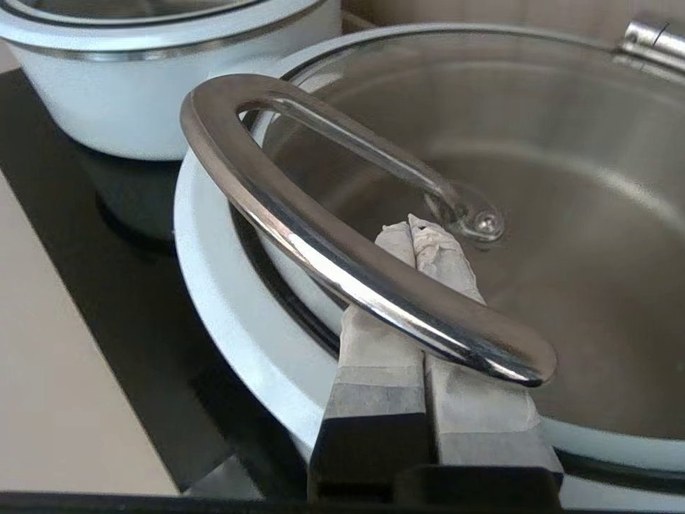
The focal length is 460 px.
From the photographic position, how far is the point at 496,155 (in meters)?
0.364

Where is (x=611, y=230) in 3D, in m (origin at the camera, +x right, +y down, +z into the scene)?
(0.200, -0.020, 0.325)

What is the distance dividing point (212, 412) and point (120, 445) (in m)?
0.054

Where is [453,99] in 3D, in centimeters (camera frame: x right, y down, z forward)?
(8.6, -12.2, 35.0)

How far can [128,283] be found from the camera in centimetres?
35.5

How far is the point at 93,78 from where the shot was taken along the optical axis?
0.382 m

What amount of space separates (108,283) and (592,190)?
0.376 m

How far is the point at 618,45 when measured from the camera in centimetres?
33.7

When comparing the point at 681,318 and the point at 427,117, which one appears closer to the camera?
the point at 681,318

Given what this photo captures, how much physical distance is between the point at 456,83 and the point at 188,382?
0.936ft

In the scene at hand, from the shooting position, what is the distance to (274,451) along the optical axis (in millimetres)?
269

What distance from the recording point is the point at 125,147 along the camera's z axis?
434 millimetres

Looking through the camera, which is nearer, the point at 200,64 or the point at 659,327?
the point at 659,327

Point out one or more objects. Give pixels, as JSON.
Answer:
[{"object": "curved steel handle", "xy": [317, 250]}]

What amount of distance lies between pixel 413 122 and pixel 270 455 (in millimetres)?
250

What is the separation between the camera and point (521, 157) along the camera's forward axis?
0.361 metres

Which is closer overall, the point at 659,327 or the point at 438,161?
the point at 659,327

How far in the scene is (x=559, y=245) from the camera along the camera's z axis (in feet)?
1.091
